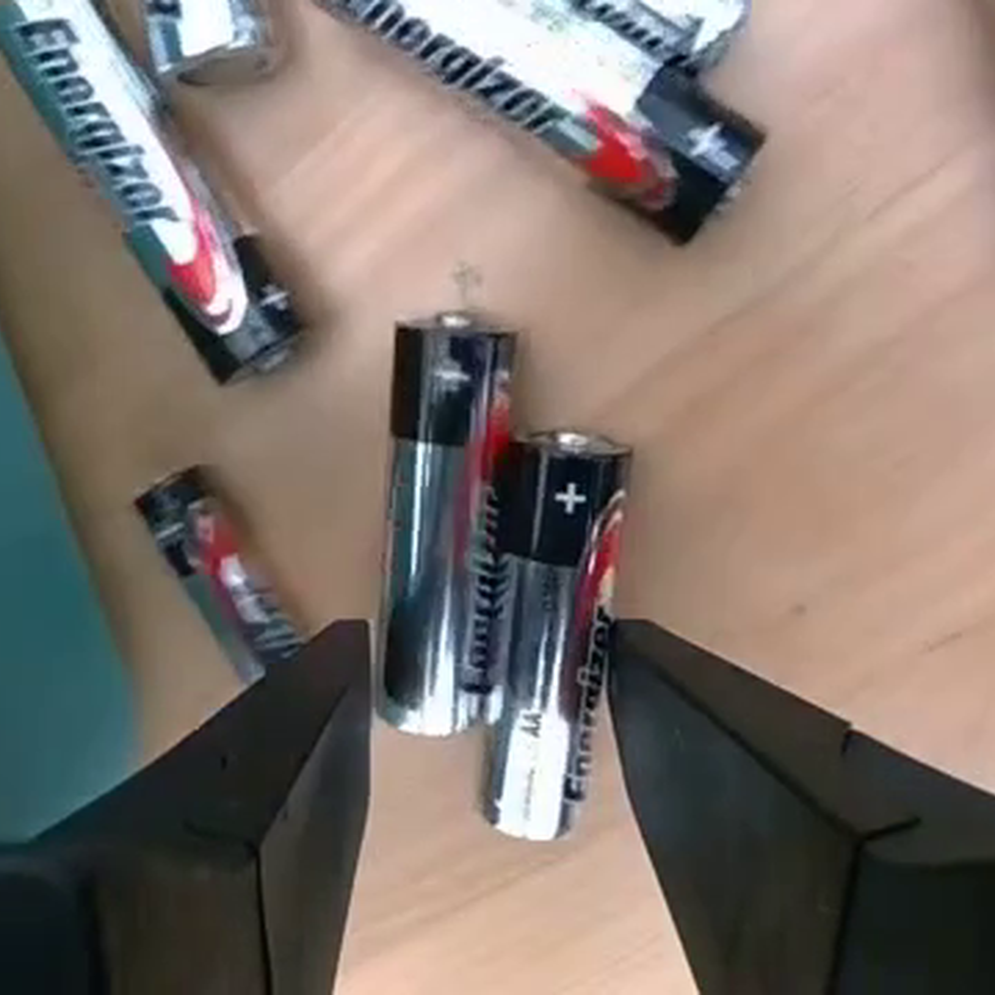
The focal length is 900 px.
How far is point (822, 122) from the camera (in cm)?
9.3
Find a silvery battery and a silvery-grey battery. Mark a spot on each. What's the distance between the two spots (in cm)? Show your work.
Silvery battery: pixel (205, 45), depth ≈ 9.7 cm
Silvery-grey battery: pixel (457, 349), depth ≈ 9.8 cm
Offset in the image plane ≈ 4.3 cm
Depth offset = 9.8 - 9.7 = 0.1 cm
Total distance = √(offset in the image plane² + depth offset²) = √(4.3² + 0.1²) = 4.3 cm
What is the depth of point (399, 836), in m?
0.128
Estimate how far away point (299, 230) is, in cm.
10.8
